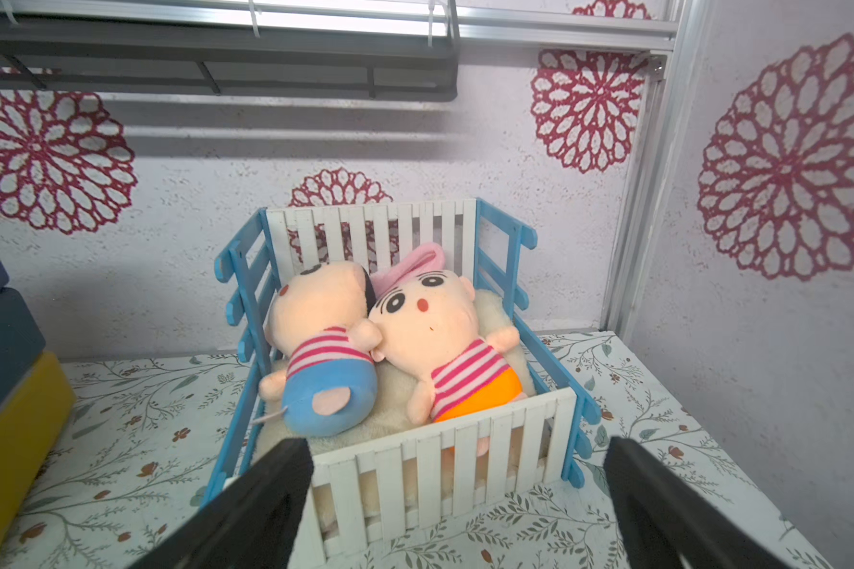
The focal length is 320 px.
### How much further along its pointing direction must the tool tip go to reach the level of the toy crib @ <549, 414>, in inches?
~5.6 inches.

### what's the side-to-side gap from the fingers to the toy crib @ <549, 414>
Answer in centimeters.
Right by 8.0 centimeters.

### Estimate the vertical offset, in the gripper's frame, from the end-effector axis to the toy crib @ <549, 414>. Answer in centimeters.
Down by 14.3 centimeters.

